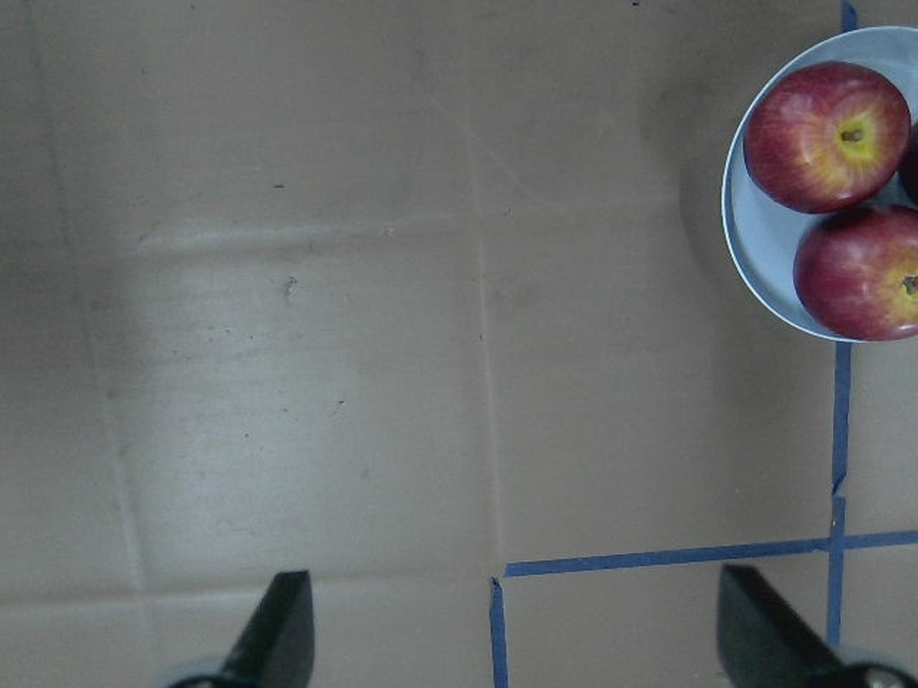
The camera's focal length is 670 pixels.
### Which ways, and how much each, should the gripper shift so its fingertips land on the apple at x=826, y=135 in inches? Answer in a sentence.
In gripper coordinates, the offset from the fingertips to the apple at x=826, y=135 is 7 inches to the right, 6 inches up and 8 inches forward.

